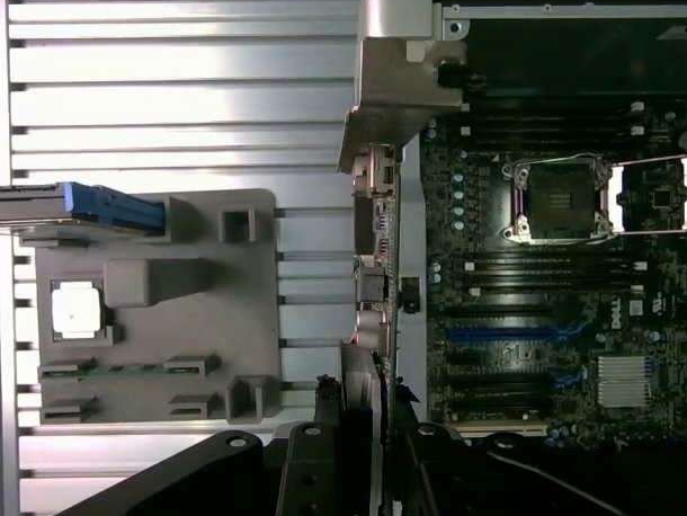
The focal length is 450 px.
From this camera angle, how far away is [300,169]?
40.7 centimetres

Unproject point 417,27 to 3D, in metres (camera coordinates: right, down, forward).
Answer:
(0.039, -0.123, 0.237)

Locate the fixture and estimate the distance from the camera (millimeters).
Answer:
(207,323), 403 millimeters

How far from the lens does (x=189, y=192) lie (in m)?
0.403

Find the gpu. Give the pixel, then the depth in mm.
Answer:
(363, 365), 138 mm

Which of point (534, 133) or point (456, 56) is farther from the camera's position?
point (534, 133)

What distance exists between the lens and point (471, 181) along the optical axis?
1.273ft

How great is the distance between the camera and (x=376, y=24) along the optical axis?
0.240 m

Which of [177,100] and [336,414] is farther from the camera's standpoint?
[177,100]

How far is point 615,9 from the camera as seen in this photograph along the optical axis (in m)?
0.241

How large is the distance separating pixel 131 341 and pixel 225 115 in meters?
0.225

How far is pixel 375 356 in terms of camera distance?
0.145 metres

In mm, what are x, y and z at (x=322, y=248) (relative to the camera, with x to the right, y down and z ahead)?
(-19, -9, 407)

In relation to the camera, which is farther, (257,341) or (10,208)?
(257,341)

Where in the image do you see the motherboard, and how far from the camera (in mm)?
(523, 323), 387 mm

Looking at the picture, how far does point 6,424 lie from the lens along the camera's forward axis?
1.330 feet

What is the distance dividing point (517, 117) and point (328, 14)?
19.5 centimetres

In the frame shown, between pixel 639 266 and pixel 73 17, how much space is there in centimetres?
55.1

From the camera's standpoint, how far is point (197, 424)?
409mm

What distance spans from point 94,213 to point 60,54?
24.6 cm
